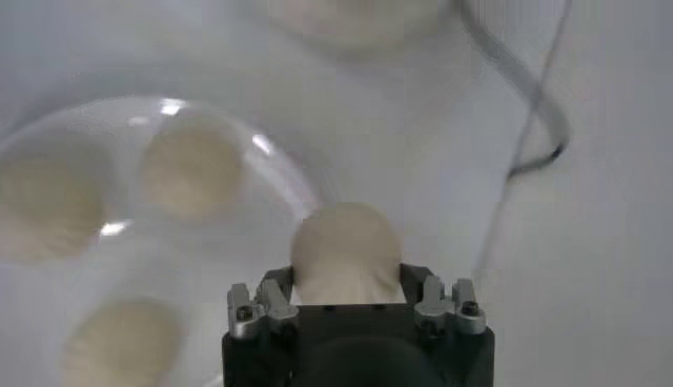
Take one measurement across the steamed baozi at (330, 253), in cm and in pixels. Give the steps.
Actual span ≈ 7.5 cm
Edge pixels: (291, 255), (401, 251)
Apparent span = √((401 - 291)² + (255 - 251)²) = 110 px
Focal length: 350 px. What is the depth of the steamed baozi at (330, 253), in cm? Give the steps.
Depth = focal length × actual span / apparent span = 350 × 7.5 / 110 = 23.9 cm
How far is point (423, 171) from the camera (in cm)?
41.1
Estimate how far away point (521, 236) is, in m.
0.453
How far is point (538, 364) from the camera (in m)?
0.457
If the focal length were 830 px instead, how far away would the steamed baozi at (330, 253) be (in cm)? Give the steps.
Depth = focal length × actual span / apparent span = 830 × 7.5 / 110 = 56.6 cm
